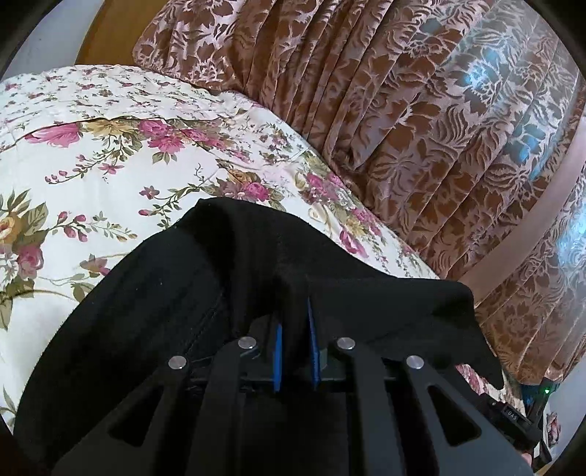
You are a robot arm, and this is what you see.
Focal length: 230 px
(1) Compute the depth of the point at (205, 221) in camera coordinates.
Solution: About 13.2 cm.
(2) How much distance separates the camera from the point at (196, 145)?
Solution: Looks like 22.2 cm.
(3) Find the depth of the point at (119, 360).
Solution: Roughly 6.0 cm from the viewpoint.
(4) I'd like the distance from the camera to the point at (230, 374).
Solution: That's 6.0 cm.
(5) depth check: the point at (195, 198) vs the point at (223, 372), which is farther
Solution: It's the point at (195, 198).
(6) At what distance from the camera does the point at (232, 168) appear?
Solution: The point at (232, 168) sits about 23.8 cm away.
